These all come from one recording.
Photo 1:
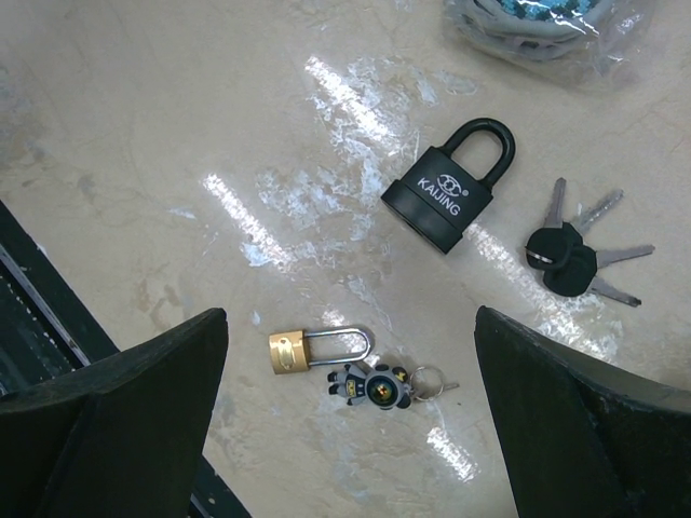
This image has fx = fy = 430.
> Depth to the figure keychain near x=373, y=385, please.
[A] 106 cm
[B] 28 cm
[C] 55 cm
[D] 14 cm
B
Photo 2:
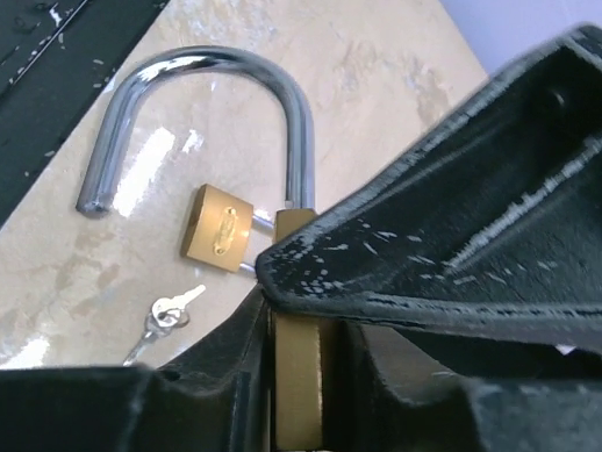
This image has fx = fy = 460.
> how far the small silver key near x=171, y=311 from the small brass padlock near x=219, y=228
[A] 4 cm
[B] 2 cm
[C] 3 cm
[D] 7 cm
D
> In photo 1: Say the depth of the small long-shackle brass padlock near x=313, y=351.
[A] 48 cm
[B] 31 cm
B
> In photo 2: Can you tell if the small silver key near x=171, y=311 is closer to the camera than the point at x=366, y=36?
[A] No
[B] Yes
B
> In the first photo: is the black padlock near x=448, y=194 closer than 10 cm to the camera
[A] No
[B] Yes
A
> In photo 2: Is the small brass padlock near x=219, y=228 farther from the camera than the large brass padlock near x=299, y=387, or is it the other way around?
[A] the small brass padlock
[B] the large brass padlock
A
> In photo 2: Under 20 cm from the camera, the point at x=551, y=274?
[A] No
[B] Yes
B
